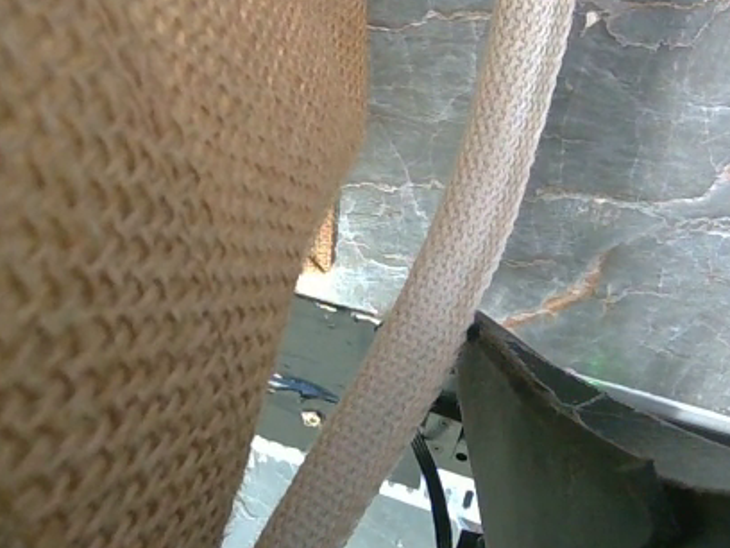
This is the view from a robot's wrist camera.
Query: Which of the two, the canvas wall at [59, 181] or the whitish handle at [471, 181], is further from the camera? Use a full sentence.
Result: Of the canvas wall at [59, 181] and the whitish handle at [471, 181], the one farther from the camera is the whitish handle.
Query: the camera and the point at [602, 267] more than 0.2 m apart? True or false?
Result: true
